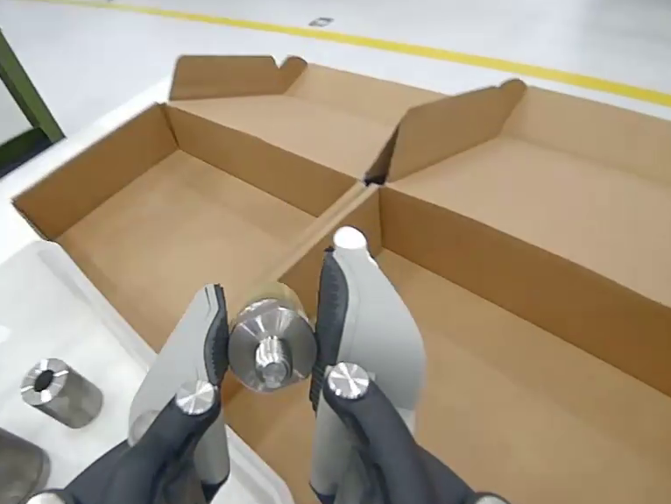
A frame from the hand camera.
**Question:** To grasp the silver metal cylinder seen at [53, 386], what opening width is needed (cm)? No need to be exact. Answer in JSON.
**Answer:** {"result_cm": 4}

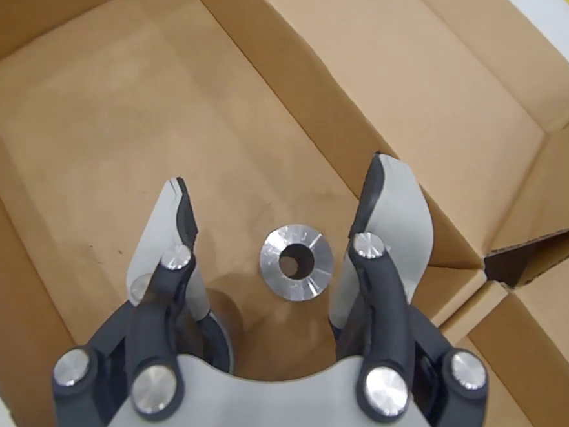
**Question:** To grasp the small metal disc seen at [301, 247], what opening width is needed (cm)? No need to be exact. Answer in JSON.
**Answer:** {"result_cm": 5}

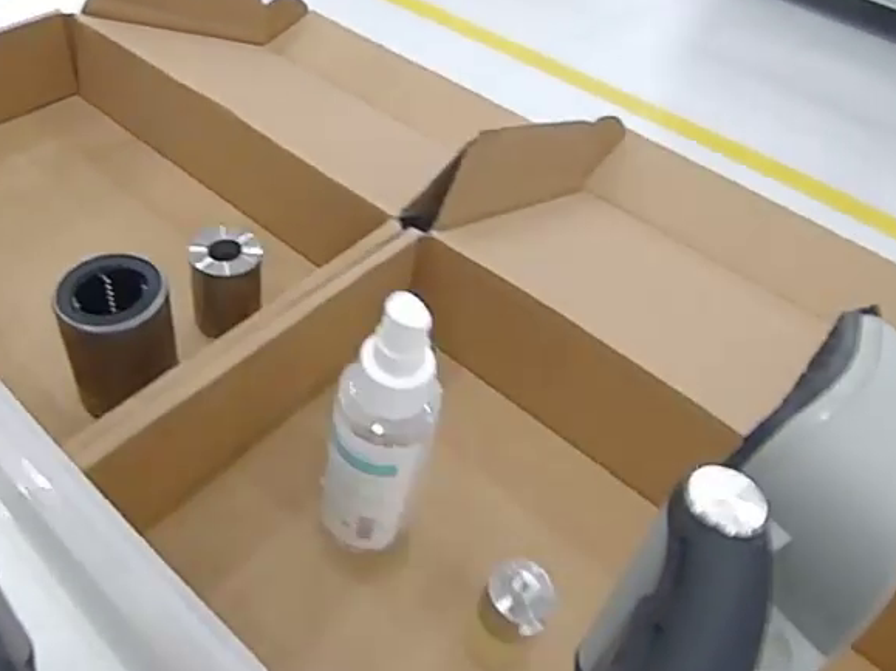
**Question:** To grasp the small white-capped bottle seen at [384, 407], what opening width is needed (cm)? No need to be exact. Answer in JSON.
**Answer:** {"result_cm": 4}

